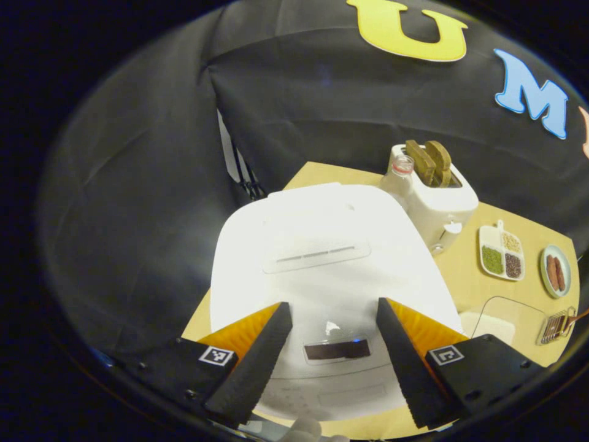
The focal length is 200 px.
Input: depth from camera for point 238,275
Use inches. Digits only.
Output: 8
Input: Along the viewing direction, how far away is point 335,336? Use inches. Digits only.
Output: 5
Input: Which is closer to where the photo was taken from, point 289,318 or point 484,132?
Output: point 289,318
